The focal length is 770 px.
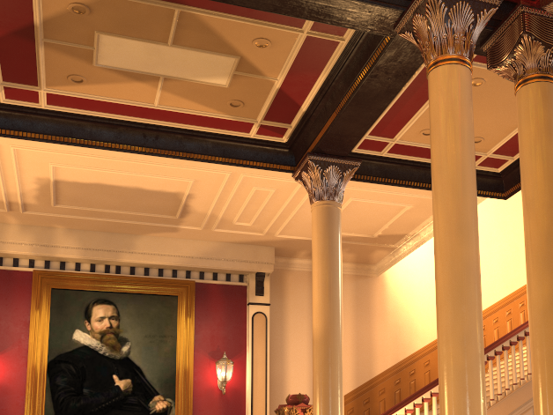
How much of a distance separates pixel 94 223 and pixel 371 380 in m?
5.55

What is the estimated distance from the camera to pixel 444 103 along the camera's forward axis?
6101 mm

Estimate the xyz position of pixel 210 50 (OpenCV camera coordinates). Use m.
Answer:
(-0.61, -1.44, 7.80)

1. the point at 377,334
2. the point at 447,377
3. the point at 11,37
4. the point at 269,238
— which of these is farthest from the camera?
the point at 377,334

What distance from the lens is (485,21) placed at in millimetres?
6351

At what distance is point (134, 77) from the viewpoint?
27.3ft

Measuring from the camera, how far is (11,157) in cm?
1040

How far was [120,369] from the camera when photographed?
1263 cm

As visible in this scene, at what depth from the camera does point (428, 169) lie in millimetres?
10049

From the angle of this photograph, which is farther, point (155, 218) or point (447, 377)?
point (155, 218)

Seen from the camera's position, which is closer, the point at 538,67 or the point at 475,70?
the point at 538,67

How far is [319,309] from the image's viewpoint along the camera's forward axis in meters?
8.67

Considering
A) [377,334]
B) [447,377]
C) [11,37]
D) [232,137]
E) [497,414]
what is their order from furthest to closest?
1. [377,334]
2. [497,414]
3. [232,137]
4. [11,37]
5. [447,377]

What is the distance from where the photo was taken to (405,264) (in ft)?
48.9

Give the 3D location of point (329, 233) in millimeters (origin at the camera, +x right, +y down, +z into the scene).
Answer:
(614, 301, 8958)

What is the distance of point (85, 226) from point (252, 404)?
12.9 ft

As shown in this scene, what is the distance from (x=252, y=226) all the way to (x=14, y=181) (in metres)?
3.52

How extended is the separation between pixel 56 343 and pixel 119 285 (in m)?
1.34

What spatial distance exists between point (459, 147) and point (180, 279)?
8220mm

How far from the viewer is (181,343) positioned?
42.6 ft

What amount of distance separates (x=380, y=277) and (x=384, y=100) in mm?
7206

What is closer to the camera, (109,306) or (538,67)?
(538,67)

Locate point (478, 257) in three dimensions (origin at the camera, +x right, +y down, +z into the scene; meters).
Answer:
(1.53, 0.36, 5.71)
